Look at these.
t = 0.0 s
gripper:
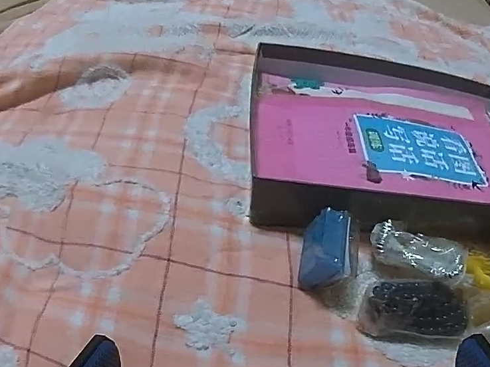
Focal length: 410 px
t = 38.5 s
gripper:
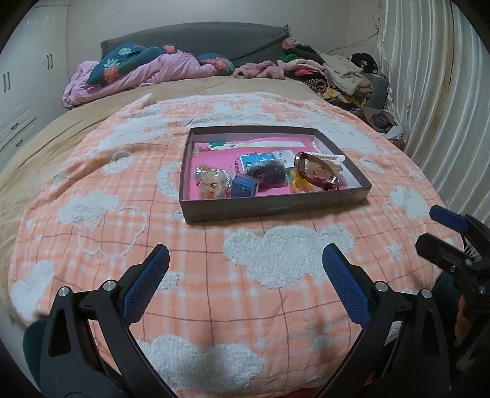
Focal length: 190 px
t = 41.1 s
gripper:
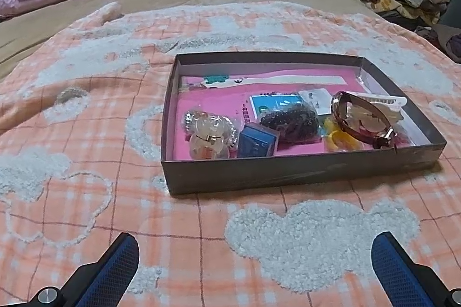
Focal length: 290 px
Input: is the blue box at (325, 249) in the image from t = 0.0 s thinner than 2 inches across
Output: Yep
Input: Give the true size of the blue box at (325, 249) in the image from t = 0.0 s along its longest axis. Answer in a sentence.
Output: It comes to about 1.9 inches.
